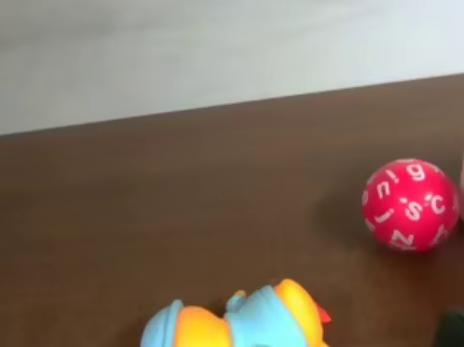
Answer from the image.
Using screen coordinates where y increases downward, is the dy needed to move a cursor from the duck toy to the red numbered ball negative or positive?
negative
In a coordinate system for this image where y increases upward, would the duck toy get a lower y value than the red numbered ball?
yes
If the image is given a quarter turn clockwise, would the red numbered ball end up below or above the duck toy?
below
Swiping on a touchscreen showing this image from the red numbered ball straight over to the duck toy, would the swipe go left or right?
left
